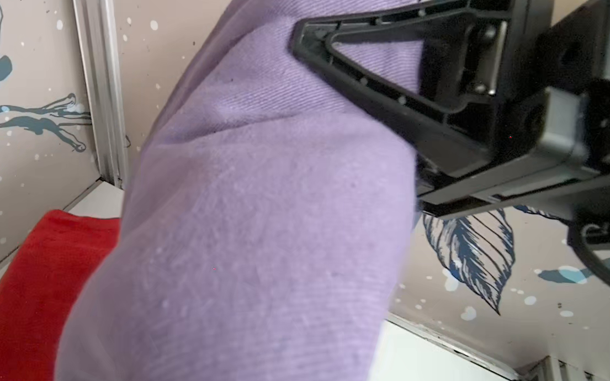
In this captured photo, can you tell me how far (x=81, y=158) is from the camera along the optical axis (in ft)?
1.955

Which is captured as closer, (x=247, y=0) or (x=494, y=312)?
(x=247, y=0)

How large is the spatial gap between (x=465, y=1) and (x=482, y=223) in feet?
1.319

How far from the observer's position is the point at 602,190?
6.03 inches

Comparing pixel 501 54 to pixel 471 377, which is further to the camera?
pixel 471 377

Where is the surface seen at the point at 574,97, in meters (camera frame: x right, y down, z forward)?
(0.073, -0.025, 0.125)

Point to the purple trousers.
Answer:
[234,260]

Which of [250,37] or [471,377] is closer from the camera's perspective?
[250,37]

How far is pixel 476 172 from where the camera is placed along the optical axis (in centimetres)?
14.6

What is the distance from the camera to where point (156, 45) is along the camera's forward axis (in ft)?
1.620

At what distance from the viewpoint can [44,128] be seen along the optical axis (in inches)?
20.00

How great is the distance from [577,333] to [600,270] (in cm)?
47.4

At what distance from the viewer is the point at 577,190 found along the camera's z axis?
0.468ft

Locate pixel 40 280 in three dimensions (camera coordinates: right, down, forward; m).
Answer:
(-0.238, 0.078, 0.294)

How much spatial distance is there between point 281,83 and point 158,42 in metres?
0.432

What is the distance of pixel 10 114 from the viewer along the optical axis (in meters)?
0.442

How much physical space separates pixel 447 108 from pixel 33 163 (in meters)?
0.589

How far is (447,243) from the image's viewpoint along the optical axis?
0.545m
